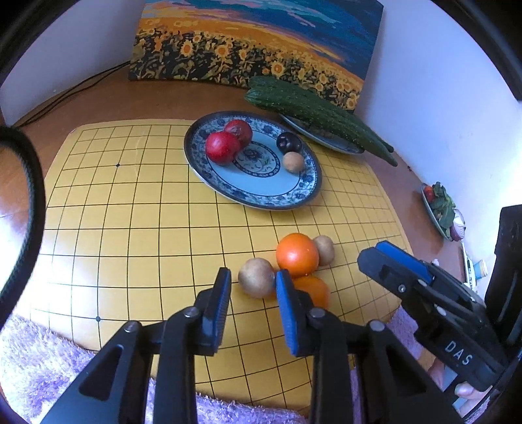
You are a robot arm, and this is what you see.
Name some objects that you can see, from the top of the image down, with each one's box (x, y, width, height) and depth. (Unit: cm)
- green cucumber: [249, 76, 145, 77]; 24.4 cm
- green cucumber: [245, 84, 152, 82]; 23.1 cm
- blue and white plate: [184, 111, 138, 99]; 18.9 cm
- blue and white plate: [280, 114, 84, 41]; 28.3 cm
- red round fruit: [223, 119, 30, 29]; 17.7 cm
- red round fruit: [206, 131, 35, 34]; 16.1 cm
- dark purple fruit: [276, 132, 26, 22]; 20.4 cm
- brown round fruit: [283, 152, 22, 22]; 19.4 cm
- orange fruit: [276, 233, 43, 45]; 13.2 cm
- brown round fruit: [313, 235, 22, 31]; 15.0 cm
- brown round fruit: [238, 258, 37, 40]; 11.8 cm
- orange fruit: [293, 275, 37, 34]; 12.2 cm

